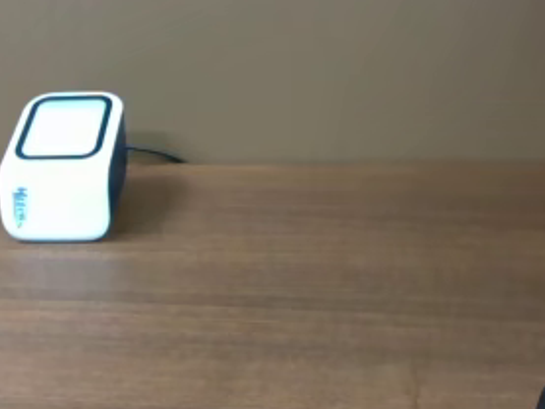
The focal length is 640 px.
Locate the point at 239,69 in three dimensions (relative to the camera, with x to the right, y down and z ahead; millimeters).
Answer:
(-32, -127, 599)

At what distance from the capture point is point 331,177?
0.607 meters

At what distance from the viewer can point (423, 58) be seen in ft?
1.946

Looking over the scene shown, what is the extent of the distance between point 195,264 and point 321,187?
16.1cm

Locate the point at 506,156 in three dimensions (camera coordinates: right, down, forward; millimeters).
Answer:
(226, -47, 638)

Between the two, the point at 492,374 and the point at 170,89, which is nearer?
the point at 492,374

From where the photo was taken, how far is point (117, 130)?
1.721 ft

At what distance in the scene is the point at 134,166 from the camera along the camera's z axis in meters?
0.636

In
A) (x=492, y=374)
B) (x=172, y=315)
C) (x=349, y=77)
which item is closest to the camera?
(x=492, y=374)

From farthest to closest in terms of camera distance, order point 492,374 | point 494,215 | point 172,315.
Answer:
point 494,215, point 172,315, point 492,374

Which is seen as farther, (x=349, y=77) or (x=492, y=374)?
(x=349, y=77)

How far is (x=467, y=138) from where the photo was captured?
629 mm

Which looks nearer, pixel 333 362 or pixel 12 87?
pixel 333 362

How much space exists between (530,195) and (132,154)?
0.374 m

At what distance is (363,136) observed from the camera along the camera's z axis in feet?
2.064

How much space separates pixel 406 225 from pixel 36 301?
0.952 feet

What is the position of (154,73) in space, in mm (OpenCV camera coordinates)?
(-114, -126, 602)

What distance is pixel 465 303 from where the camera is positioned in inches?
16.97

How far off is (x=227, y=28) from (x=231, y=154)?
0.414ft

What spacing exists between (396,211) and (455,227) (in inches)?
1.96

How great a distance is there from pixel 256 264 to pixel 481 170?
0.860 ft

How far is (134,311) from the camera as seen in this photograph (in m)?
0.424

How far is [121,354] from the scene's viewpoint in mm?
386
